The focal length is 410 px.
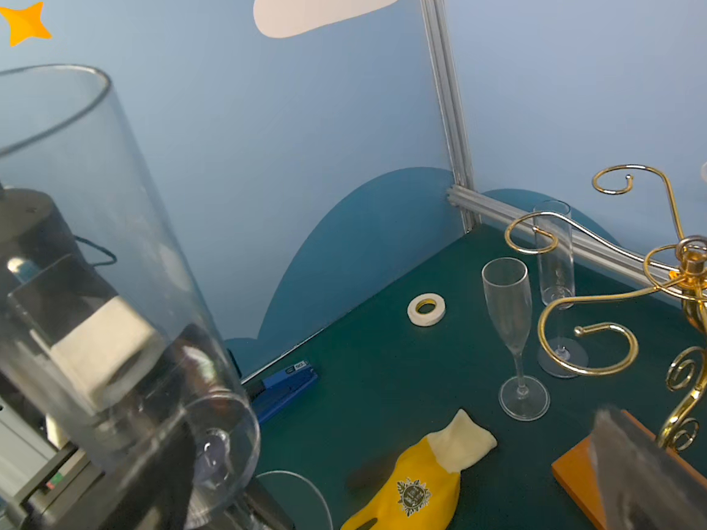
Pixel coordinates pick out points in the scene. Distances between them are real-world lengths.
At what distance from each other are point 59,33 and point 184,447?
2.255 ft

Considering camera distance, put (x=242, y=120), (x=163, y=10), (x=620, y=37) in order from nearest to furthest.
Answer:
1. (x=620, y=37)
2. (x=163, y=10)
3. (x=242, y=120)

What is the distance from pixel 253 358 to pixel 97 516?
830 millimetres

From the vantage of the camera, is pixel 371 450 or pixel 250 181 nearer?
pixel 371 450

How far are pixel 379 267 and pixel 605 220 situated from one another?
18.23 inches

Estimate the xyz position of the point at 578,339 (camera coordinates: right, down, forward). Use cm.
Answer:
(36.2, 10.7, 65.4)

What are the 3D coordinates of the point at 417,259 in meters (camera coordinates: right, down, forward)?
(0.158, -0.018, 0.988)

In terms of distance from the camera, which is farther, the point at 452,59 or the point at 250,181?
the point at 452,59

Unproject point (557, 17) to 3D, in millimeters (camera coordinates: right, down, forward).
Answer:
(312, -351, 564)

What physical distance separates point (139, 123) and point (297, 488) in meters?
0.56

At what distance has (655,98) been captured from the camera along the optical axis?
0.51 m

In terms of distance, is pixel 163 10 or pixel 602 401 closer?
pixel 602 401

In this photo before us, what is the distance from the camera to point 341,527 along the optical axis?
1.768 ft

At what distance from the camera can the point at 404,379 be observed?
708mm

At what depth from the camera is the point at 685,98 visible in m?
0.47

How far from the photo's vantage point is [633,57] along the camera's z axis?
0.50 m

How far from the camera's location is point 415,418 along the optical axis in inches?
25.41

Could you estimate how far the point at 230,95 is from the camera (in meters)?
0.69

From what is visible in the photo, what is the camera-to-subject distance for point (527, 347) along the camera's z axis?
2.213ft

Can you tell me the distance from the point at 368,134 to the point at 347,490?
0.58 m

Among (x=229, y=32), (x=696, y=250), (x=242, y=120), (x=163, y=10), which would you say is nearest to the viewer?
(x=696, y=250)

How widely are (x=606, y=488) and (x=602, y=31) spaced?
624 millimetres

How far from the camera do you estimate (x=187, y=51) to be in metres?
0.64
